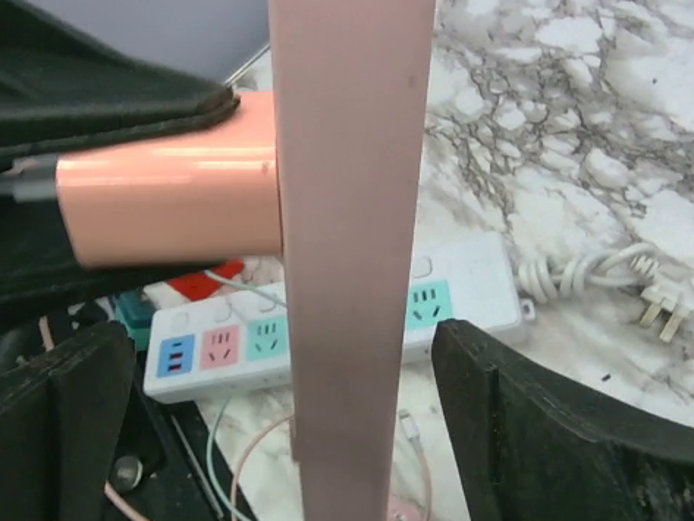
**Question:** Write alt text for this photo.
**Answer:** A robot gripper's view of a pale pinkish bar and a salmon-coloured block above a white power strip on a marbled surface.

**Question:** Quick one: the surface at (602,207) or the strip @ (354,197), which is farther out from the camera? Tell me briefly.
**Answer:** The surface at (602,207) is further away.

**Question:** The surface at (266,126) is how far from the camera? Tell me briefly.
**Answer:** It's 0.113 metres away.

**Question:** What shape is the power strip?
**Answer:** A long rectangle

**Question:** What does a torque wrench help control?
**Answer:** How tightly a fastener is turned

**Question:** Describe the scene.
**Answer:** A tall, pale pinkish bar stands in the middle of the view, with a shiny salmon-coloured block against its left side and dark gripper parts around the edges. Behind it, a white power strip with coloured socket panels lies on a marbled surface. Several cables are nearby, including a coiled white one with a plug.

